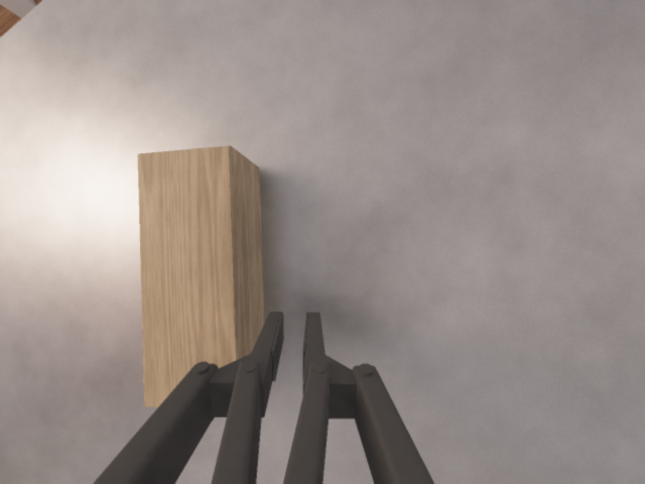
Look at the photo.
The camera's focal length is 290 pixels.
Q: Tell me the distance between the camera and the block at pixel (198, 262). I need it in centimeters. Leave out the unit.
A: 13.0
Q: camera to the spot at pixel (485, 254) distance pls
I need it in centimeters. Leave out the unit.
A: 14.9
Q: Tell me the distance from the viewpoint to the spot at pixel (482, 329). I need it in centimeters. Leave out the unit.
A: 14.9
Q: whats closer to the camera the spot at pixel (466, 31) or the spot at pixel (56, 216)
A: spot at pixel (466, 31)
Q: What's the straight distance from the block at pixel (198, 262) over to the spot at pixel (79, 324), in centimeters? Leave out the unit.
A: 11.5
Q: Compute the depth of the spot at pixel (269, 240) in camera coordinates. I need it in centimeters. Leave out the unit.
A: 16.5
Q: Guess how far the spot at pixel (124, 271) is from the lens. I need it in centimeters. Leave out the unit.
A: 17.6
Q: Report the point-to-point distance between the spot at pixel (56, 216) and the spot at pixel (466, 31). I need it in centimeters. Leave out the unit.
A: 26.0
